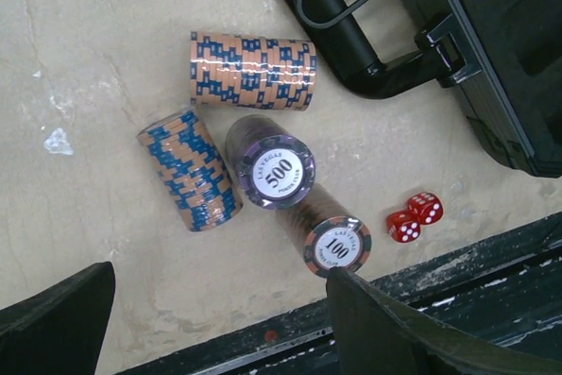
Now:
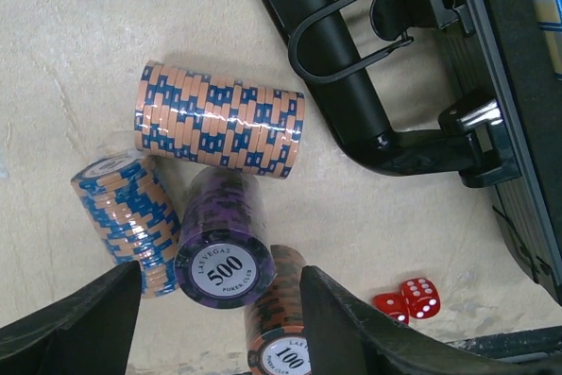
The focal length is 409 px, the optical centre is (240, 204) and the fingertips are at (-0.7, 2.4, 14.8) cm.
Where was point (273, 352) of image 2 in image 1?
[323, 245]
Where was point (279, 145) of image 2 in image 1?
[301, 77]
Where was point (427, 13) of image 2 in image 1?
out of view
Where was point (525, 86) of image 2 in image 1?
out of view
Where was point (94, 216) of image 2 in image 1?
[161, 160]
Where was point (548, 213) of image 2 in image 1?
[507, 96]
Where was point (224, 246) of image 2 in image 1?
[277, 151]
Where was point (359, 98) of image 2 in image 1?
[351, 38]
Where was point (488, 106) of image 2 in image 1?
[448, 19]
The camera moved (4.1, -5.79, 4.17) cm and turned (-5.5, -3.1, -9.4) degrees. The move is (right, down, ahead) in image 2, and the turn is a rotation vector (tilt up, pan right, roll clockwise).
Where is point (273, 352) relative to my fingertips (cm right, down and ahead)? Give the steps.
Match in image 1: (323, 245)
Lens distortion: small
Corrected for the turn = (323, 245) rotated by (5.5, 3.1, 9.4) degrees = (341, 221)
Parallax in y = 221 - 352 = -131 px
Pixels from centre = 221 - 204 = 17 px
Depth = (focal length · move down - pixels from centre · move ahead) / parallax = (409 · (-5.79) - 17 · 4.17) / (-131) = (-2368.11 - 70.89) / (-131) = -2439 / (-131) = 18.6 cm
Right of the camera = (x - centre x) · depth / focal length = (273 - 240) · 18.6 / 409 = 1.5 cm
Down from the camera = (y - centre y) · depth / focal length = (352 - 204) · 18.6 / 409 = 6.7 cm
Offset = (right, down, depth) - fingertips = (1.5, 6.7, 18.6) - (-0.7, 2.4, 14.8) = (2.2, 4.3, 3.8) cm
Between the fingers? no
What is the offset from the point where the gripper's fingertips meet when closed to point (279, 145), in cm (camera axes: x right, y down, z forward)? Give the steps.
Match in image 1: (301, 77)
Lens distortion: small
Corrected for the turn = (301, 77) rotated by (5.5, 3.1, 9.4) degrees = (351, 45)
Parallax in y = 45 - 145 = -100 px
Pixels from centre = 45 - 204 = -159 px
Depth = (focal length · move down - pixels from centre · move ahead) / parallax = (409 · (-5.79) - (-159) · 4.17) / (-100) = (-2368.11 - (-663.03)) / (-100) = -1705.08 / (-100) = 17.1 cm
Right of the camera = (x - centre x) · depth / focal length = (279 - 240) · 17.1 / 409 = 1.6 cm
Down from the camera = (y - centre y) · depth / focal length = (145 - 204) · 17.1 / 409 = -2.5 cm
Offset = (right, down, depth) - fingertips = (1.6, -2.5, 17.1) - (-0.7, 2.4, 14.8) = (2.3, -4.9, 2.3) cm
Between the fingers? no
